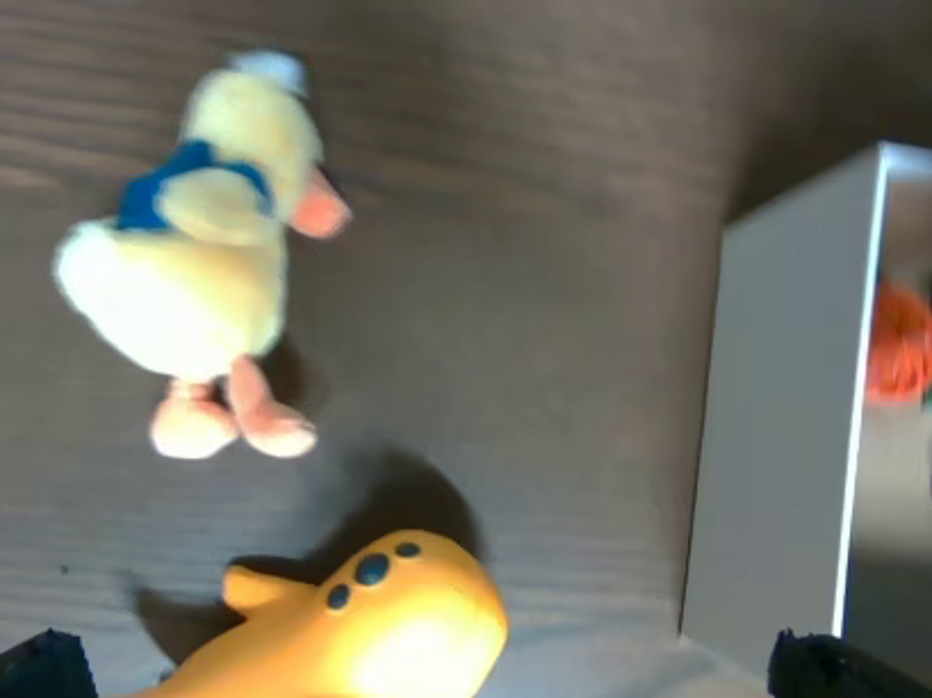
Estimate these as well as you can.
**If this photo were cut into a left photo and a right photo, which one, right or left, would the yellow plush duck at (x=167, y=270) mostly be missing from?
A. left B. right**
B

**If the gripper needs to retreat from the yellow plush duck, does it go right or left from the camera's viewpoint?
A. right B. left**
A

